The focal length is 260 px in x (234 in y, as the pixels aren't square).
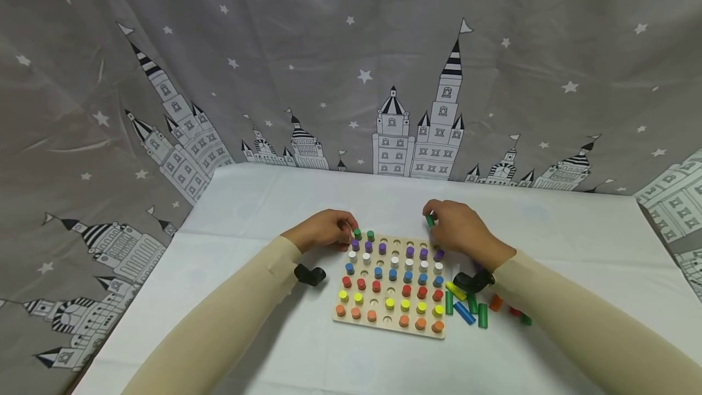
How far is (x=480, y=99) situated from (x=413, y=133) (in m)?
0.14

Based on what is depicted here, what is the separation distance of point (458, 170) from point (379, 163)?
188 mm

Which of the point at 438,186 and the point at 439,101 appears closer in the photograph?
the point at 439,101

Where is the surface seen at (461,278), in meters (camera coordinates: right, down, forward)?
(0.162, 0.147, 0.432)

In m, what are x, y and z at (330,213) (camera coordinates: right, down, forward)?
(-0.062, 0.034, 0.505)

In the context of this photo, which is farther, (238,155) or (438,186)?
(238,155)

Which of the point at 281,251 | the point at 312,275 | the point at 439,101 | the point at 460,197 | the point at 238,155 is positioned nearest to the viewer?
the point at 281,251

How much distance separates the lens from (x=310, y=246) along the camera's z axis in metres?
0.46

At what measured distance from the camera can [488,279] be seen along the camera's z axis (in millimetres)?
398

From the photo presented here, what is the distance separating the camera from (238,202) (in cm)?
64.0

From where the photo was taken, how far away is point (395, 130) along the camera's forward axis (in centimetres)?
56.4

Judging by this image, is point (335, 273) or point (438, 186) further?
point (438, 186)

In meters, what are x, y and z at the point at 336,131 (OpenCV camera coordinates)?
(-0.058, -0.164, 0.589)

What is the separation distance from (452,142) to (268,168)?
0.48 metres

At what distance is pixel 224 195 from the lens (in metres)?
0.65

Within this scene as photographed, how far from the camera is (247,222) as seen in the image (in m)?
0.60

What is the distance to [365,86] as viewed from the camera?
0.50 meters

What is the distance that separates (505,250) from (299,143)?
49.0 centimetres

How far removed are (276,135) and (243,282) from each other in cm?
39.6

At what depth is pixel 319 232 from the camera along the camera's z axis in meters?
0.46

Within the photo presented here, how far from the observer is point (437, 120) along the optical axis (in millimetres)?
535

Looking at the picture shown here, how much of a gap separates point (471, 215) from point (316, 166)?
1.365 feet

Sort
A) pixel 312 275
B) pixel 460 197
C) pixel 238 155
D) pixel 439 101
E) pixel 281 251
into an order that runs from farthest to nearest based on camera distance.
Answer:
pixel 238 155 → pixel 460 197 → pixel 439 101 → pixel 312 275 → pixel 281 251
